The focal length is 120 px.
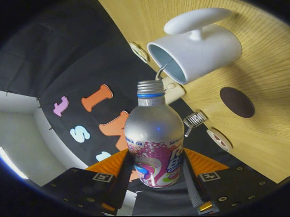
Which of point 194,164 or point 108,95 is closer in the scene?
point 194,164

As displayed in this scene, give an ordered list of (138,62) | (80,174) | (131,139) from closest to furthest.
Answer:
(80,174) → (131,139) → (138,62)

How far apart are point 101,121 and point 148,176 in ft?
2.503

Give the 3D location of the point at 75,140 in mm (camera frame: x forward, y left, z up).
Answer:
(850, 574, -304)

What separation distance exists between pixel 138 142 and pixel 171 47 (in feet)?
0.347

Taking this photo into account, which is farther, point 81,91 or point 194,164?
point 81,91

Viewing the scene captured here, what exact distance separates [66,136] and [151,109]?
1034mm

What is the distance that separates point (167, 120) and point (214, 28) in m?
0.132

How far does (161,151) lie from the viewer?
0.103 m

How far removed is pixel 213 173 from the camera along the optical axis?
2.72 inches

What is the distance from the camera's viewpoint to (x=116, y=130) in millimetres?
825

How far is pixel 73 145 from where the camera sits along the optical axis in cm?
85.9

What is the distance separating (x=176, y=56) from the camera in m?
0.100

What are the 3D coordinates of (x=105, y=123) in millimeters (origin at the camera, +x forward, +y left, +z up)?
(818, 280, -118)

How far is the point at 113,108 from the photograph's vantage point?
801 mm

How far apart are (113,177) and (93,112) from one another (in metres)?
0.803

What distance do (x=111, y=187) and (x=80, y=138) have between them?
933mm

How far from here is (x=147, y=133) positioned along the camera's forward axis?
10.0 centimetres

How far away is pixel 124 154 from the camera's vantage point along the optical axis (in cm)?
12.5

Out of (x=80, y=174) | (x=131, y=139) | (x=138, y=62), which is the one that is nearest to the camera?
(x=80, y=174)

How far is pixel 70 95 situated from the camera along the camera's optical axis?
77.6 centimetres

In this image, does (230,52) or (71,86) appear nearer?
(230,52)

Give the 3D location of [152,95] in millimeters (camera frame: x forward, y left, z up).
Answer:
(106, -7, 14)
